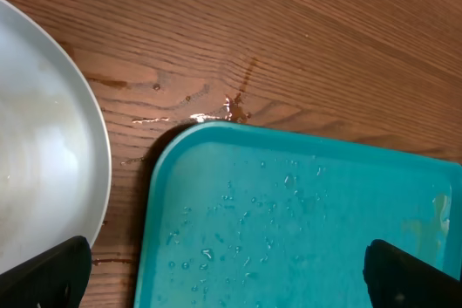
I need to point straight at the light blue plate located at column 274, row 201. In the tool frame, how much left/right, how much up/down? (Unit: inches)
Right: 1.6 inches; down: 2.9 inches
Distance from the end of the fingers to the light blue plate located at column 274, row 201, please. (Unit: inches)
Roughly 6.1 inches
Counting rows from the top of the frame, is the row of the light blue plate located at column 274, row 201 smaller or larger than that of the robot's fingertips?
Smaller
